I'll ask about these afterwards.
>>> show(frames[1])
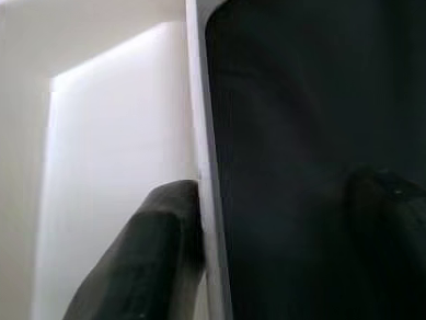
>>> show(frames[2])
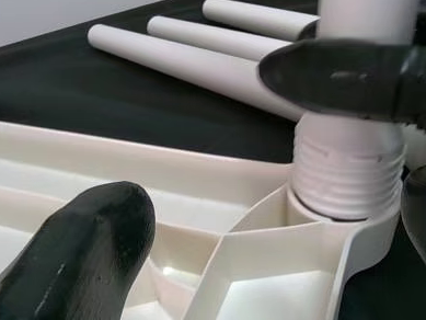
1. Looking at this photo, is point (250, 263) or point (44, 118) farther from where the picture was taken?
point (44, 118)
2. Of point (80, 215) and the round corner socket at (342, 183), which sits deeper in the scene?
the round corner socket at (342, 183)
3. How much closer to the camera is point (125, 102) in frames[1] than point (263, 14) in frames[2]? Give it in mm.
292 millimetres
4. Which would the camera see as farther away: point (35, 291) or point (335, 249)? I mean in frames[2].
point (335, 249)
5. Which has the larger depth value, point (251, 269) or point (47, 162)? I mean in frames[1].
point (47, 162)
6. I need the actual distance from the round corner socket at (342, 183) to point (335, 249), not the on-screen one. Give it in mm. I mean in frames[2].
33 millimetres
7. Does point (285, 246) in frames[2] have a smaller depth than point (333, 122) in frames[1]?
no
